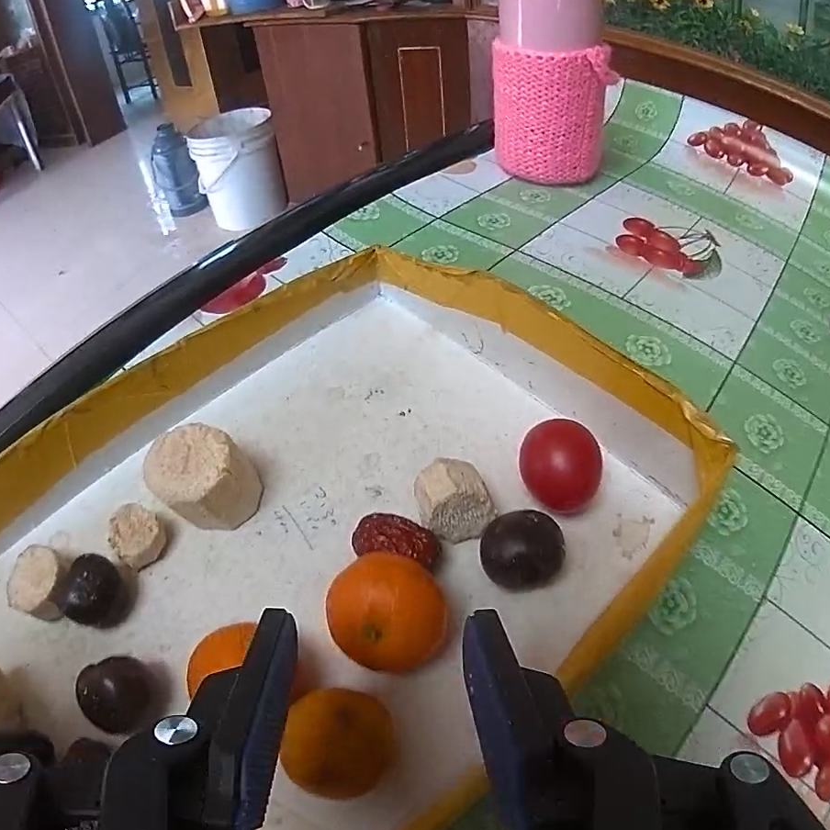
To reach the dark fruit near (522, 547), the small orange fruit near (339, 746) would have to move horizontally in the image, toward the right.
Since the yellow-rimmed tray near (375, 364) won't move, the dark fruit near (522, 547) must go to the left in the image to meet it.
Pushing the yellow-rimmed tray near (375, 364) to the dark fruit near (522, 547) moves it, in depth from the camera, closer
